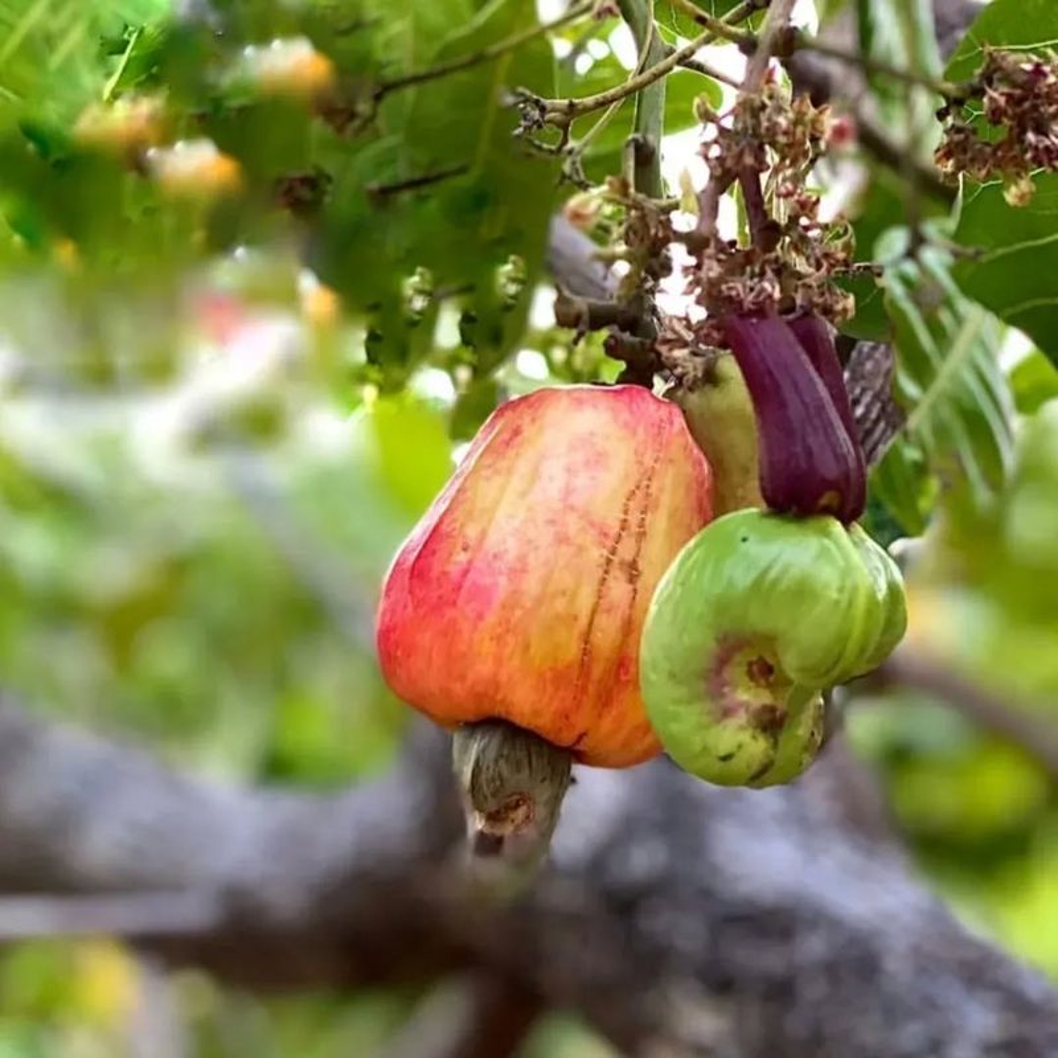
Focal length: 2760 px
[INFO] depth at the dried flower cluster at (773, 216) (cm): 42.9
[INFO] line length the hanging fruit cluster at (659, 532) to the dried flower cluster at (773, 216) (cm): 5.7
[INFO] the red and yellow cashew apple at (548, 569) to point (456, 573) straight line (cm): 1.5
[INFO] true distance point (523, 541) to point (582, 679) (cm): 2.5
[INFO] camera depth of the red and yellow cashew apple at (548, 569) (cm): 45.0
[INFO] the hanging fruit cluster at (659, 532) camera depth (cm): 45.4
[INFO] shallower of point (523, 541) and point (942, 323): point (523, 541)
